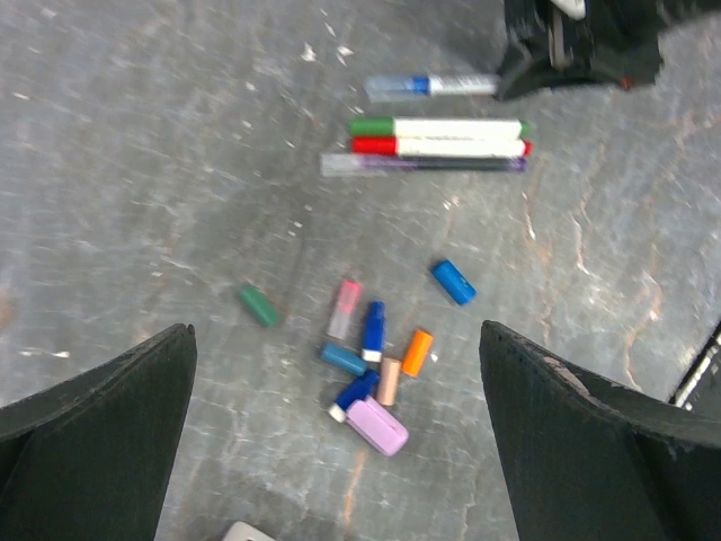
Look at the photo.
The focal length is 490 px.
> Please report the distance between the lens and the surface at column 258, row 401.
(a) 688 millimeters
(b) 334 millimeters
(b)
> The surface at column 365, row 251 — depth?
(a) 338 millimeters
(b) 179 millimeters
(a)
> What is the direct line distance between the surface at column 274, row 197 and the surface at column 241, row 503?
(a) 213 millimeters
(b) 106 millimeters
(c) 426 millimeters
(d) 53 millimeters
(a)
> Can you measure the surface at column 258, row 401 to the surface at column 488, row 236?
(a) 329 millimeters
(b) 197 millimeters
(b)
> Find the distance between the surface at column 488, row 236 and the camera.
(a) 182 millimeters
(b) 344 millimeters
(b)
